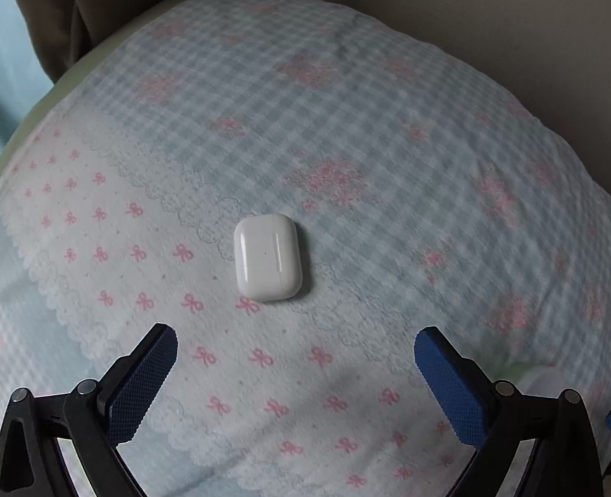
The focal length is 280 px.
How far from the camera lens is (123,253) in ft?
0.625

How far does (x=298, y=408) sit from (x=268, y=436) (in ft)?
0.102

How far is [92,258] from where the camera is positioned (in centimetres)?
18.8

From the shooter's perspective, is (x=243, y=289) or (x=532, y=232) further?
(x=532, y=232)

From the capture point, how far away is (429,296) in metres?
0.193

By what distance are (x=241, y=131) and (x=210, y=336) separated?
163mm

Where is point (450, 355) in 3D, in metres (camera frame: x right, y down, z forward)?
(0.052, 0.038, 0.086)

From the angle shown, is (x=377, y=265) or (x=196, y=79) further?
(x=196, y=79)

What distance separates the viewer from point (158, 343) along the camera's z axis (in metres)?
0.093

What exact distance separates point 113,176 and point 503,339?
0.366 m

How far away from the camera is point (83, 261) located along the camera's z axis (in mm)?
187

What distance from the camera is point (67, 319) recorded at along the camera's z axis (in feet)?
0.571

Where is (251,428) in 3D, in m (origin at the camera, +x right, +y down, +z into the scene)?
(-0.037, 0.126, 0.167)

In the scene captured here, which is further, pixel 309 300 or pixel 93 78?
pixel 93 78

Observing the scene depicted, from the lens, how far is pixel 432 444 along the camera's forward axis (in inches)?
6.59

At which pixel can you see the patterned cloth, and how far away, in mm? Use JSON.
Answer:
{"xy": [389, 127], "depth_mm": 223}

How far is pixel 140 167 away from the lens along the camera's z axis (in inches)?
8.18
